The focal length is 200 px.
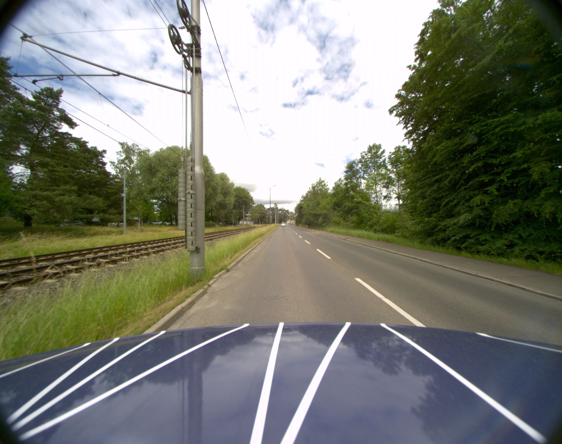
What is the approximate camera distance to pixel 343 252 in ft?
35.7

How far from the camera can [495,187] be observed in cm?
786

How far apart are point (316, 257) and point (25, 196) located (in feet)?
80.8

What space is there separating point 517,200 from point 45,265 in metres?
19.4

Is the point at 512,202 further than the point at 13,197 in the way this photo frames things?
No

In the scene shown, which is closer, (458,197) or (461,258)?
(461,258)

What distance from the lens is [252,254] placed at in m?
10.6

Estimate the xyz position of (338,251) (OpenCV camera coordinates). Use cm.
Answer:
(316, 155, 1106)

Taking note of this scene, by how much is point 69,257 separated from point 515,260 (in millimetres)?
21179

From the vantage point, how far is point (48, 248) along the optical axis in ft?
40.3

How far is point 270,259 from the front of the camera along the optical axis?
29.8ft

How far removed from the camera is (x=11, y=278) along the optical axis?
6048mm

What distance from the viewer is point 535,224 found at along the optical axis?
7.33 m

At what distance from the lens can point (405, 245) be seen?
1296 centimetres

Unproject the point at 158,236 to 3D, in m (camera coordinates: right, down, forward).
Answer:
(-14.81, 1.44, 23.58)

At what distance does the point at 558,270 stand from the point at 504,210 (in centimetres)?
245

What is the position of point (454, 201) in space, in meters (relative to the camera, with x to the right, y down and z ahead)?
(9.34, -1.22, 10.70)

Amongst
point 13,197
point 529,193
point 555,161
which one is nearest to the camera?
point 555,161

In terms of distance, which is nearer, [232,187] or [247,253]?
[247,253]

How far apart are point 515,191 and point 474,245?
2563mm

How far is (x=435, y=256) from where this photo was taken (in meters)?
9.10

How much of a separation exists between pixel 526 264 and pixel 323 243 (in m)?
10.3

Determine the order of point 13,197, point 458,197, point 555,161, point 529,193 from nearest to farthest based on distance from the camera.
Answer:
point 555,161 → point 529,193 → point 458,197 → point 13,197
